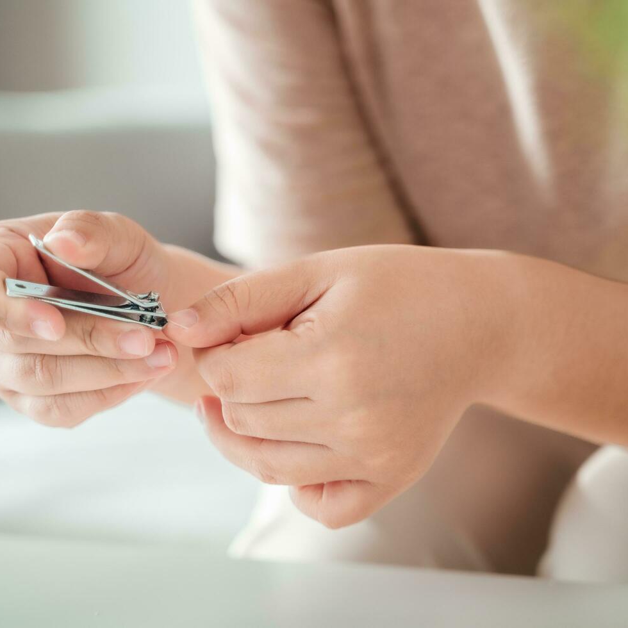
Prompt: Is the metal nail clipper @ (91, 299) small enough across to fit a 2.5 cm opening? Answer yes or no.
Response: Yes

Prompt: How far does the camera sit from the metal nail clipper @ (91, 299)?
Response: About 46.8 cm from the camera.

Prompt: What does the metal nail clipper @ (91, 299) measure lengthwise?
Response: About 5.6 cm, I think.

